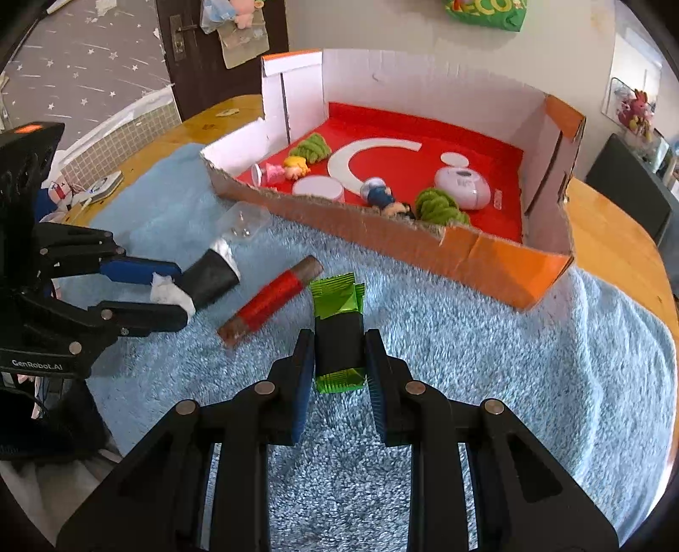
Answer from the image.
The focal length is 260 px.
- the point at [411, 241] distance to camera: 131 millimetres.
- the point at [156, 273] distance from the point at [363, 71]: 301 millimetres.
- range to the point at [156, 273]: 142 millimetres.
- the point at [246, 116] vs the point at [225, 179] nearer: The point at [225, 179].
